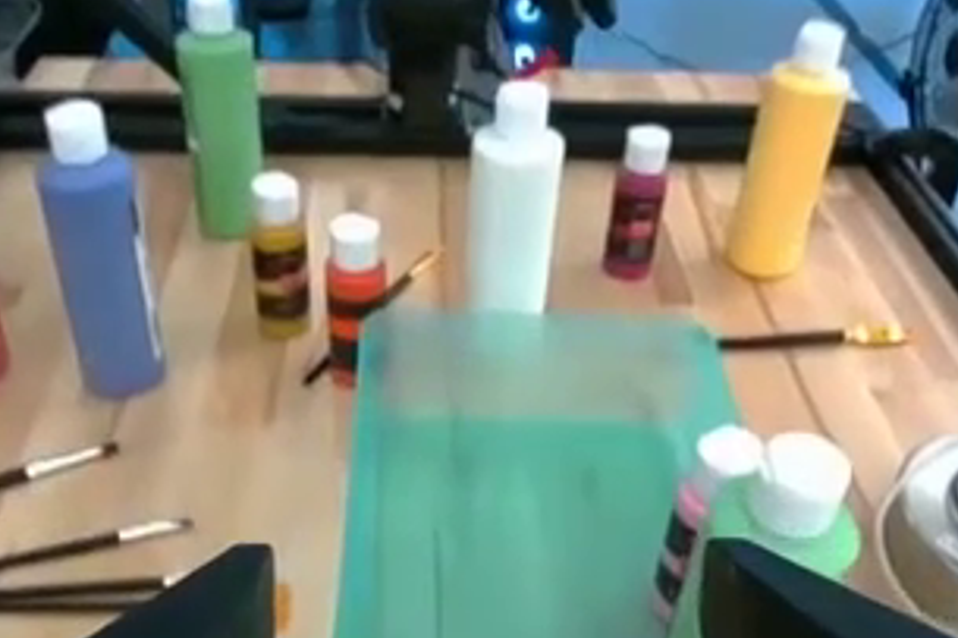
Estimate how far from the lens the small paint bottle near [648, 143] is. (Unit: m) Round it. approximately 0.64 metres
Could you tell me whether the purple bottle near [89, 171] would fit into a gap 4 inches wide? yep
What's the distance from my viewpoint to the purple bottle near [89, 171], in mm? approximately 499 millimetres
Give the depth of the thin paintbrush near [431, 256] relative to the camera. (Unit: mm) approximately 711 millimetres
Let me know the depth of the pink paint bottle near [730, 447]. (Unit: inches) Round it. approximately 16 inches
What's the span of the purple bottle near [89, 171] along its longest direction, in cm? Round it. approximately 17 centimetres
